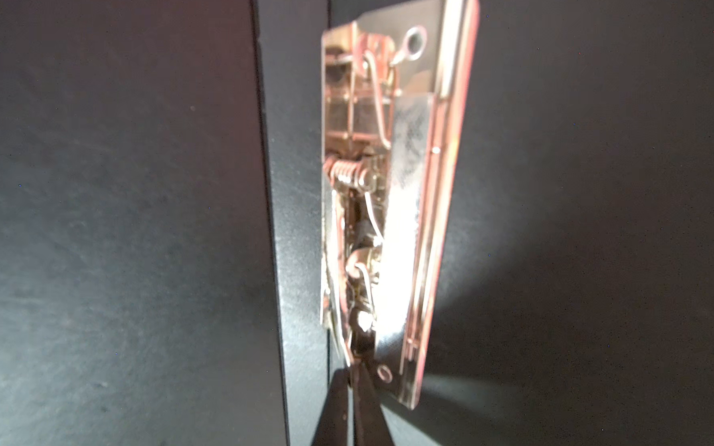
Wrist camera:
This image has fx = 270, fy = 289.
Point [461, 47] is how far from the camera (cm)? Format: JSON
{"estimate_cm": 6.2}
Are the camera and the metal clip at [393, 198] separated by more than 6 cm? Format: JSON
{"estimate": true}
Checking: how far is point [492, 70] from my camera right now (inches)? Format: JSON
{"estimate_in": 2.3}
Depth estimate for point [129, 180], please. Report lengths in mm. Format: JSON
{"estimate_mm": 69}
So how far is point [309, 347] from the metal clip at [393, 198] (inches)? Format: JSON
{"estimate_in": 3.1}
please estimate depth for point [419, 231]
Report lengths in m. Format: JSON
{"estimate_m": 0.082}
